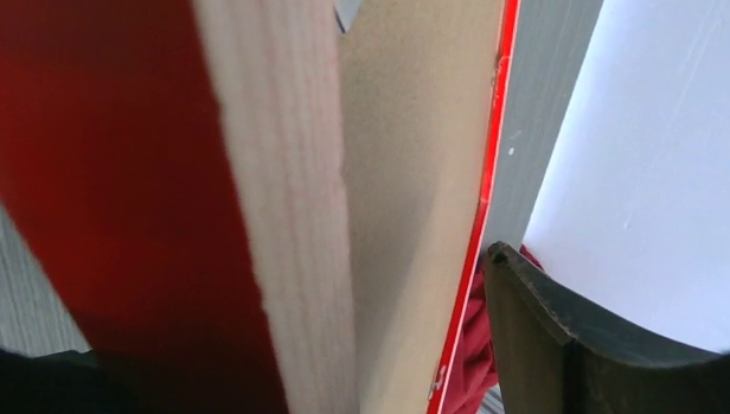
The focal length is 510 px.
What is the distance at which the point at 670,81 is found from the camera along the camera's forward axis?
1.568 feet

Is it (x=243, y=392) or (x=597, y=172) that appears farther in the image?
(x=597, y=172)

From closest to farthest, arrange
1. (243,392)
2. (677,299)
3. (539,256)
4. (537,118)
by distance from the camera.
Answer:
(243,392), (537,118), (677,299), (539,256)

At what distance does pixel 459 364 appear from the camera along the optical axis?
0.468m

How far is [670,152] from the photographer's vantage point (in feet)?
1.626

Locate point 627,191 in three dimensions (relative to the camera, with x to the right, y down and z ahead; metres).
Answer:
(0.287, -0.017, 0.537)

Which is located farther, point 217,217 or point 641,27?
point 641,27

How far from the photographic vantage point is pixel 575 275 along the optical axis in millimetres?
610

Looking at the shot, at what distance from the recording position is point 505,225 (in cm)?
54.7

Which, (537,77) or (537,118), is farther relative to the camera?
(537,118)

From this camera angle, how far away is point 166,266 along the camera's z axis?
0.052m

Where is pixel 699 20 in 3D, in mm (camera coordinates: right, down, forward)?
(315, -175, 447)

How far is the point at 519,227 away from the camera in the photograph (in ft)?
1.917

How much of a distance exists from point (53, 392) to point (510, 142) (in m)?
0.449

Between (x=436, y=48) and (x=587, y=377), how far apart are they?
11.3 centimetres

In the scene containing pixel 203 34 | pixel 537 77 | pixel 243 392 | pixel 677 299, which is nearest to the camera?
pixel 203 34

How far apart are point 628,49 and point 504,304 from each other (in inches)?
19.12

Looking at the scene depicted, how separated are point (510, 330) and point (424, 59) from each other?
0.267 feet

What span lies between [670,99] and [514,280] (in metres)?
0.481

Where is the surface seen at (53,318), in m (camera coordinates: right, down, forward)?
(-0.126, 0.045, 0.221)

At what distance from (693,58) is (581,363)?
1.687 feet

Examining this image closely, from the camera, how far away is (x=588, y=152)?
555mm

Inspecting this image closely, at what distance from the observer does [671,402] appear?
0.155ft
